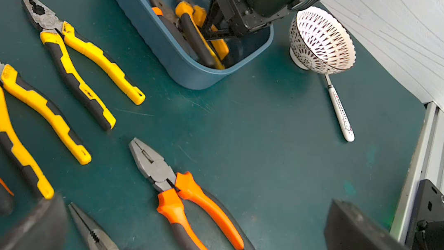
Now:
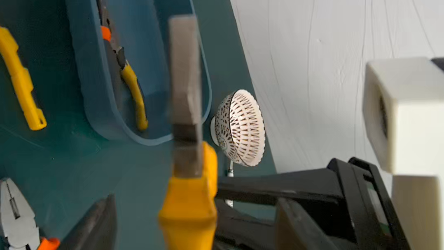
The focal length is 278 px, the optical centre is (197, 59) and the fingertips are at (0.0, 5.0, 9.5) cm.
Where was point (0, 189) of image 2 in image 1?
[132, 146]
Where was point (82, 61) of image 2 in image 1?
[151, 41]
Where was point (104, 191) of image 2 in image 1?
[212, 131]
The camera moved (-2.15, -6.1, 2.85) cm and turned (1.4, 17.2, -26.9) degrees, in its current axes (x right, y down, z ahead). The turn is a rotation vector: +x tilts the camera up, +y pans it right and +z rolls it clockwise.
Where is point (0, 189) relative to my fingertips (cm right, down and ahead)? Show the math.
In image 1: (132, 146)
Lens distortion: small
Without the rotation = (132, 146) rotated by (-1.4, -17.2, 26.9) degrees = (-5, 101)
Shift in y = 101 − 189 = -88 px
Pixels from centre = 101 − 59 = 42 px
Depth = (focal length × move down − pixels from centre × move ahead) / shift = (278 × (-6.1) − 42 × 2.85) / (-88) = (-1695.8 − 119.7) / (-88) = -1815.5 / (-88) = 20.6 cm
Right of the camera ≈ -14.6 cm
Down from the camera ≈ 9.1 cm
Offset = (right, down, depth) − fingertips = (-14.6, 9.1, 20.6) − (0.0, 5.0, 9.5) = (-14.6, 4.1, 11.1) cm
Between the fingers? no
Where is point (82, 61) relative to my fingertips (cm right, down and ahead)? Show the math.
In image 1: (151, 41)
Lens distortion: small
Without the rotation = (151, 41) rotated by (-1.4, -17.2, 26.9) degrees = (75, 5)
Shift in y = 5 − 61 = -56 px
Pixels from centre = 5 − 59 = -54 px
Depth = (focal length × move down − pixels from centre × move ahead) / shift = (278 × (-6.1) − (-54) × 2.85) / (-56) = (-1695.8 − (-153.9)) / (-56) = -1541.9 / (-56) = 27.5 cm
Right of the camera = (x − centre x) × depth / focal length = (82 − 197) × 27.5 / 278 = -11.4 cm
Down from the camera = (y − centre y) × depth / focal length = (61 − 59) × 27.5 / 278 = 0.2 cm
Offset = (right, down, depth) − fingertips = (-11.4, 0.2, 27.5) − (0.0, 5.0, 9.5) = (-11.4, -4.8, 18.0) cm
Between the fingers? no
